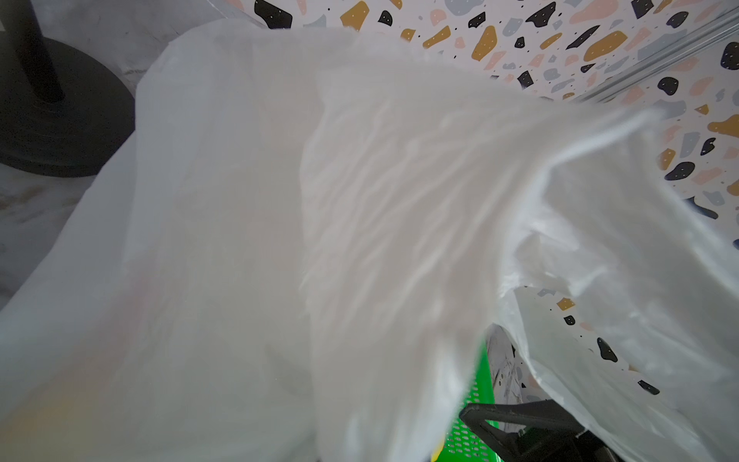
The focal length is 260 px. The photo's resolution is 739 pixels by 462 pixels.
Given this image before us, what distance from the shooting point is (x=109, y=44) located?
26.5cm

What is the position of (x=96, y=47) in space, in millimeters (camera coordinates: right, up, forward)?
(-265, 180, 258)

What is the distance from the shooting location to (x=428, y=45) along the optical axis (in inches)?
18.95

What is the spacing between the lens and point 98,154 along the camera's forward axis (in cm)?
22.9

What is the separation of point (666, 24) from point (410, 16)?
19.60 inches

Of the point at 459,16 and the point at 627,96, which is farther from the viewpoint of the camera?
the point at 627,96

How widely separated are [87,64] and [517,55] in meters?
0.659

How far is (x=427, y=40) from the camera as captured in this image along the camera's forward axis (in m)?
0.473

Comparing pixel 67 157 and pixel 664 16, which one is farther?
pixel 664 16

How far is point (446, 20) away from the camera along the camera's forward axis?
0.443 m

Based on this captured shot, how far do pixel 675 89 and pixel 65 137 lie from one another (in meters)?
0.977

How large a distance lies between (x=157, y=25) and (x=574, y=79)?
30.73 inches

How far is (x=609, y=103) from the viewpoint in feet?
2.047

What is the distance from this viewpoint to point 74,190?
8.82 inches

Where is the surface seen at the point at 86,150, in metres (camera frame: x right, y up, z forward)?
(-0.241, 0.073, 0.224)

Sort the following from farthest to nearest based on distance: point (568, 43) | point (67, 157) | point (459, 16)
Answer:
point (568, 43), point (459, 16), point (67, 157)

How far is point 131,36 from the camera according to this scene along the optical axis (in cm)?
27.9

